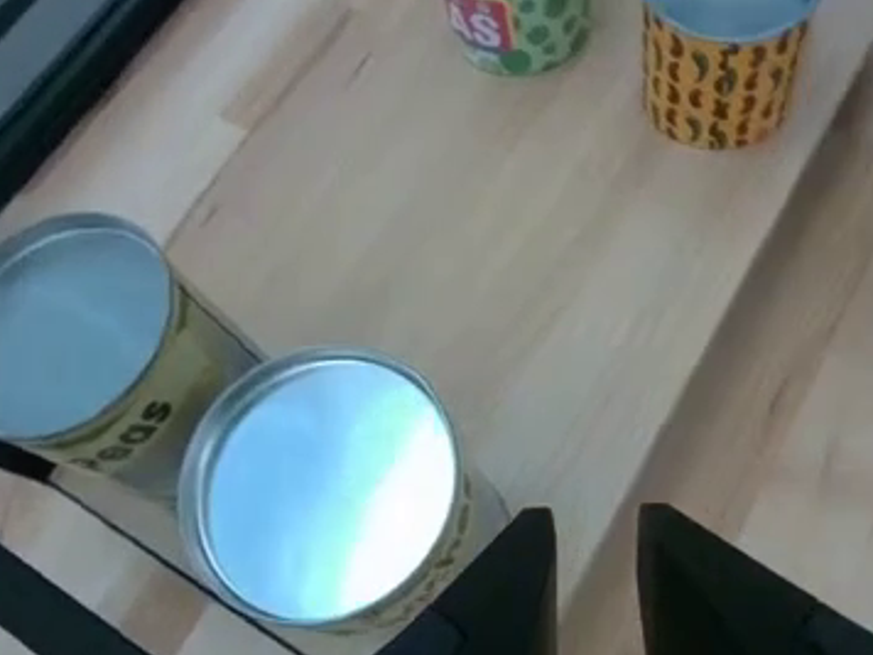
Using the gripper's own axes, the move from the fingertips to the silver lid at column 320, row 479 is 0.058 meters to the left, 0.026 meters down and 0.075 meters forward.
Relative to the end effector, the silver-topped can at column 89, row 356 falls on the left.
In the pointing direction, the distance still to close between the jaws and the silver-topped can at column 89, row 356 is 0.103 meters.
